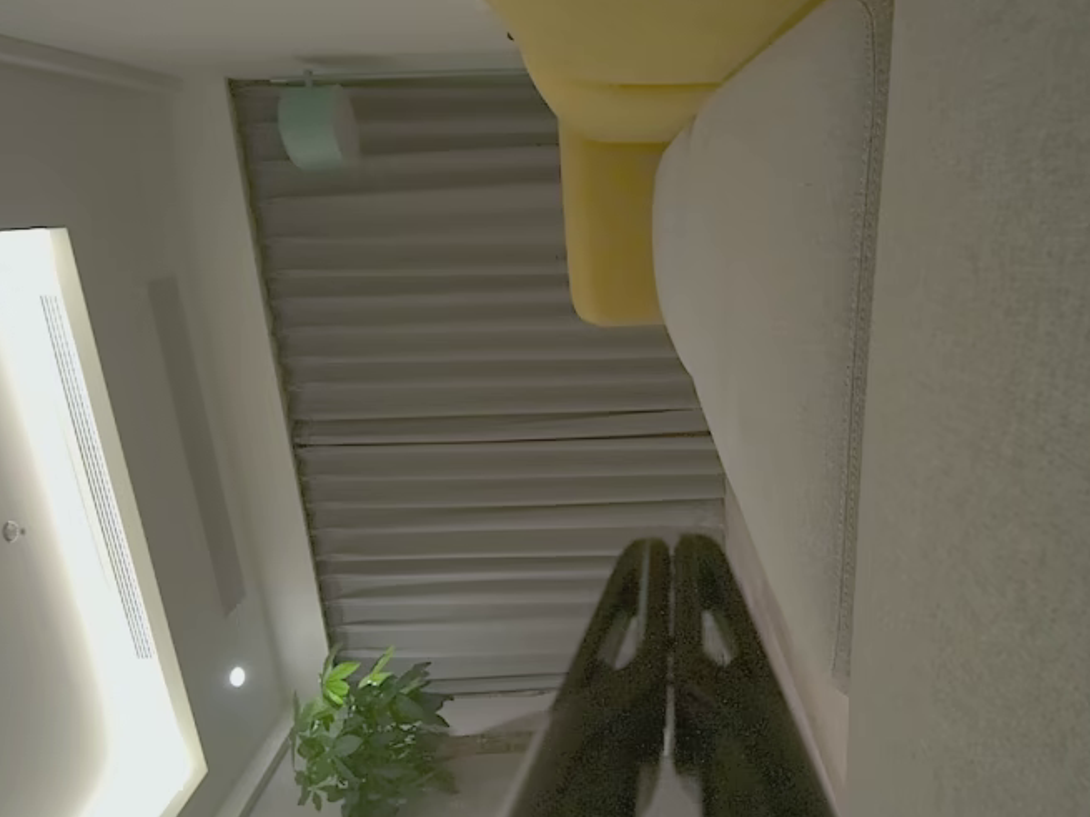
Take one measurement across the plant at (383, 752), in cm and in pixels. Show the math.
Actual size: about 61.0 cm
Edges: (294, 767), (445, 742)
Size in the image = sqrt((445 - 294)^2 + (767 - 742)^2) = 153 px
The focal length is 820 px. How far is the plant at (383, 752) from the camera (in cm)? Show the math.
Distance from the camera = focal length * actual size / size in the image = 820 * 61.0 / 153 = 326.9 cm
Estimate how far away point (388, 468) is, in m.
3.88
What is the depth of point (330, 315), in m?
3.63
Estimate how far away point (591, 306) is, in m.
2.92
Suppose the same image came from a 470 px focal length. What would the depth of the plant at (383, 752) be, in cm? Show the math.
Distance from the camera = focal length * actual size / size in the image = 470 * 61.0 / 153 = 187.4 cm
